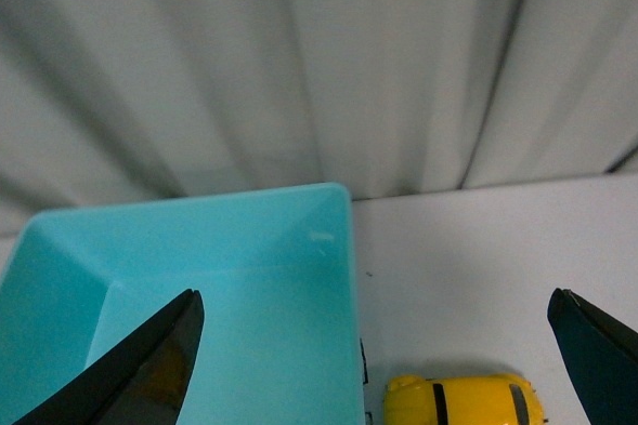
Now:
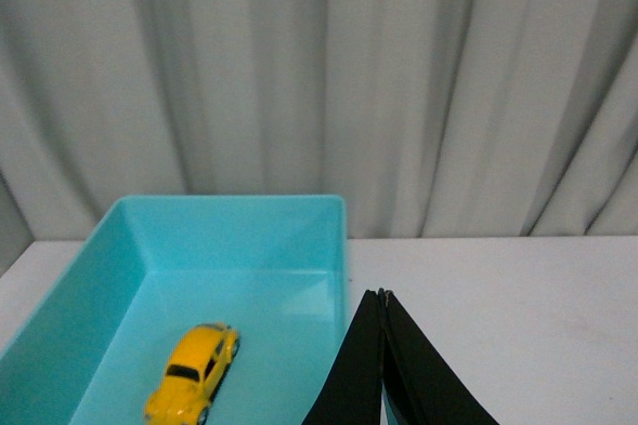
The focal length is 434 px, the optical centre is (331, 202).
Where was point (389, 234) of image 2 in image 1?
[419, 189]
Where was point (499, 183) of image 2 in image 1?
[588, 120]
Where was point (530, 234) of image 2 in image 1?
[620, 168]
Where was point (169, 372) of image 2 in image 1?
out of view
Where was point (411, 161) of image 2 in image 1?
[449, 105]
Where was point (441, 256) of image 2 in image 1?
[492, 218]
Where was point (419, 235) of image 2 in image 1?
[461, 185]
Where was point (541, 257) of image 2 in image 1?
[634, 208]
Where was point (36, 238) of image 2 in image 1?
out of view
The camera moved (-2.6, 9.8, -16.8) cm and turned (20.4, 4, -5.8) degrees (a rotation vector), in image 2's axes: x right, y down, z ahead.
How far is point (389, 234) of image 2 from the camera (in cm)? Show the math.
Same point in image 1: (419, 189)
Lens distortion: small
Without the rotation = (419, 189) rotated by (-20.4, -4, 5.8) degrees = (385, 356)
Parallax in y = 356 - 234 = 122 px
Pixels from centre = 356 - 202 = 154 px
Depth = (focal length * move down - pixels from centre * move ahead) / parallax = (434 * 9.8 - 154 * (-16.8)) / 122 = (4253.2 - (-2587.2)) / 122 = 6840.4 / 122 = 56.1 cm
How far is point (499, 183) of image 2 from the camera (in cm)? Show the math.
Same point in image 1: (588, 120)
Lens distortion: small
Without the rotation = (588, 120) rotated by (-20.4, -4, 5.8) degrees = (549, 300)
Parallax in y = 300 - 183 = 117 px
Pixels from centre = 300 - 202 = 98 px
Depth = (focal length * move down - pixels from centre * move ahead) / parallax = (434 * 9.8 - 98 * (-16.8)) / 117 = (4253.2 - (-1646.4)) / 117 = 5899.6 / 117 = 50.4 cm
